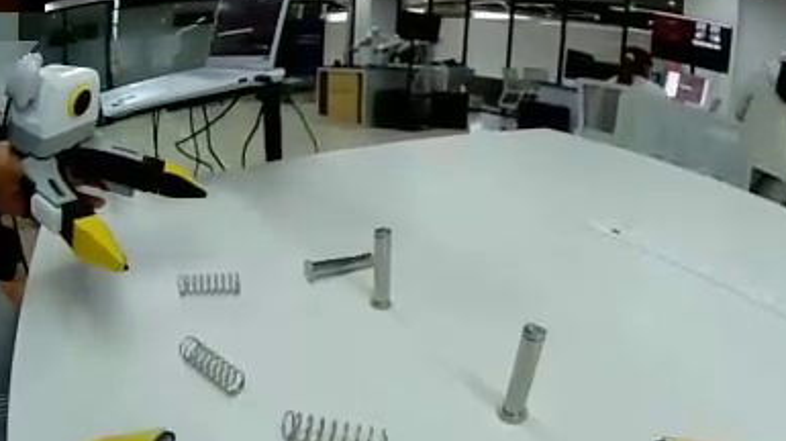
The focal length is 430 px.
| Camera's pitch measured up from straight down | 68° |
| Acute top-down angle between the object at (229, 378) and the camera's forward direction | 57° |
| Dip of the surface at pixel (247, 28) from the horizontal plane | 77° |
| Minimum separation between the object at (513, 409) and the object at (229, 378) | 14.4 centimeters |
